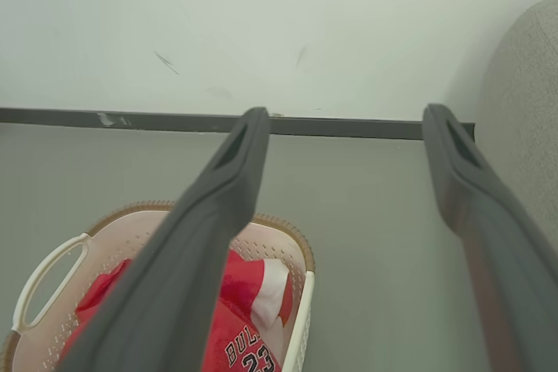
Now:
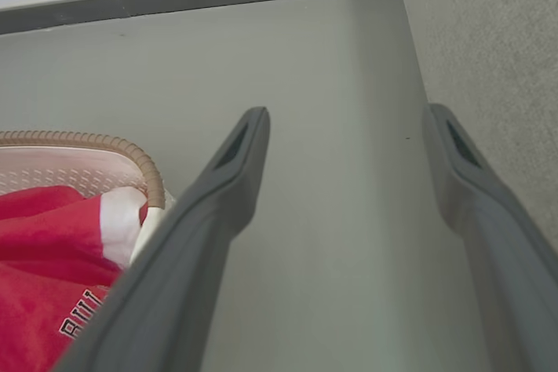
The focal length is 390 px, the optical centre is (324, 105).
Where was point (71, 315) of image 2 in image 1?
[233, 341]
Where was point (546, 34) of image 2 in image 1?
out of view
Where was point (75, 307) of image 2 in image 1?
[237, 336]
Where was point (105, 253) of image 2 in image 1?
[253, 304]
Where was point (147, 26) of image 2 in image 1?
[276, 142]
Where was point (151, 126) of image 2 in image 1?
hidden
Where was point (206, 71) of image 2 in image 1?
[317, 183]
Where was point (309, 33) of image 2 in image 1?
[400, 167]
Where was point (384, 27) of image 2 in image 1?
hidden
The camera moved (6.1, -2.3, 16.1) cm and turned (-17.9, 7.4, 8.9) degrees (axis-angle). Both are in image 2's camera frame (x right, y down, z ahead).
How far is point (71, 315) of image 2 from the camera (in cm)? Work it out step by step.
Same point in image 1: (233, 341)
Lens distortion: too large to triangulate
Depth ≈ 26.2 cm
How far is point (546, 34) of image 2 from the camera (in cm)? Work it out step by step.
Same point in image 1: out of view, so can't triangulate
Depth ≈ 14.2 cm
